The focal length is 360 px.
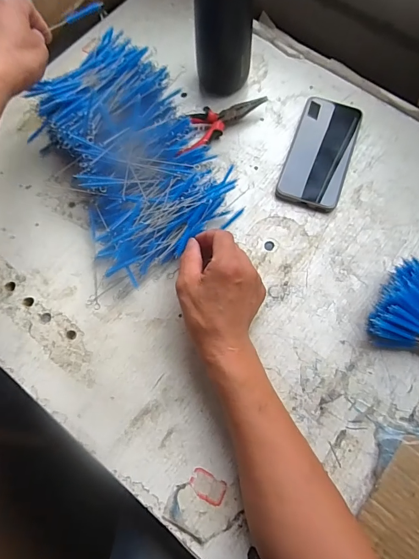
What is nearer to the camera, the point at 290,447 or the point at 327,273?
the point at 290,447

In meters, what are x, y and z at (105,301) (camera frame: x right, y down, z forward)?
(-0.121, 0.025, 0.420)

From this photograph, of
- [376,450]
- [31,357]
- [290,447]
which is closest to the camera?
[290,447]

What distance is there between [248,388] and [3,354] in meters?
0.279

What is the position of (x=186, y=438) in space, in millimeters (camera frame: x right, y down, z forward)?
(-24, 165, 373)

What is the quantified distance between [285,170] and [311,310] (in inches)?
7.21

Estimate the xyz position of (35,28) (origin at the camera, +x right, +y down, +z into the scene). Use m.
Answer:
(-0.200, -0.289, 0.414)

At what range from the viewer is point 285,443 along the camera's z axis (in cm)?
31.9

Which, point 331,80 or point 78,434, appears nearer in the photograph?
point 78,434

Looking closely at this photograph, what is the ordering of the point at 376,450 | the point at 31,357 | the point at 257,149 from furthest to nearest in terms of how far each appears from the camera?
1. the point at 257,149
2. the point at 31,357
3. the point at 376,450

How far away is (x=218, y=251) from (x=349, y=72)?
1.236ft

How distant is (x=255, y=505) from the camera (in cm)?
31.1

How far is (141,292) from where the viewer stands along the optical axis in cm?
42.3

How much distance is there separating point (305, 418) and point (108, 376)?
21.6cm

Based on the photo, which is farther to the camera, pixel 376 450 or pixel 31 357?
pixel 31 357

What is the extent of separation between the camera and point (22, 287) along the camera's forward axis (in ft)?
1.406

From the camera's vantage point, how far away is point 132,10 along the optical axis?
587 mm

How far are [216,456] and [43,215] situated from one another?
0.355 metres

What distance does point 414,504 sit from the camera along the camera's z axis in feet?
1.140

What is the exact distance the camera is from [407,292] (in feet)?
1.194

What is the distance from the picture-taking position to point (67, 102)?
1.404 feet

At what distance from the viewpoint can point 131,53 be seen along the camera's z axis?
1.487ft

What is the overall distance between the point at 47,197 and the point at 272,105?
33.3cm
